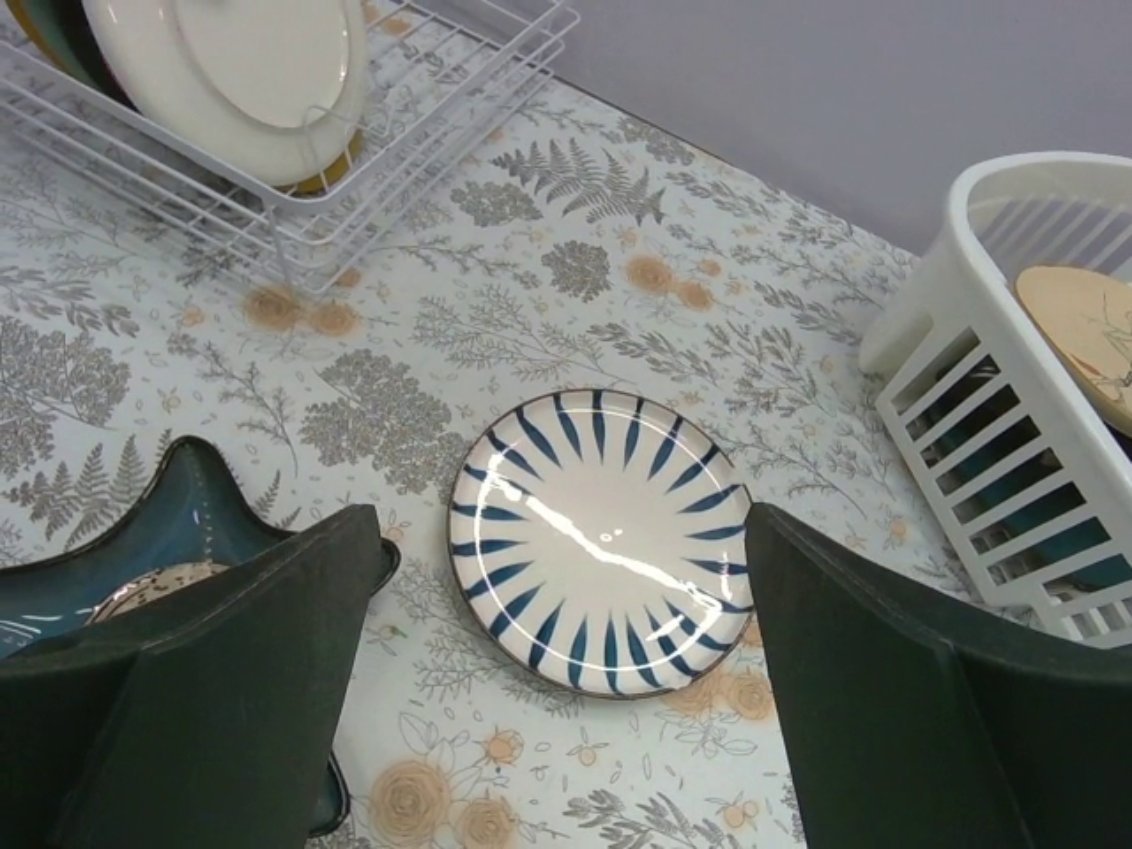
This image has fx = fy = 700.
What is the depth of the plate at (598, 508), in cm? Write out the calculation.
True size: about 19.8 cm
Opposite edges: (597, 389), (602, 695)
Size in the image = sqrt((602 - 597)^2 + (695 - 389)^2) = 306 px
Distance = focal length * true size / size in the image = 700 * 19.8 / 306 = 45.3 cm
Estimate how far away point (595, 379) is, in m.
0.51
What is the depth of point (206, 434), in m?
0.43
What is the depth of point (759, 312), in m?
0.57
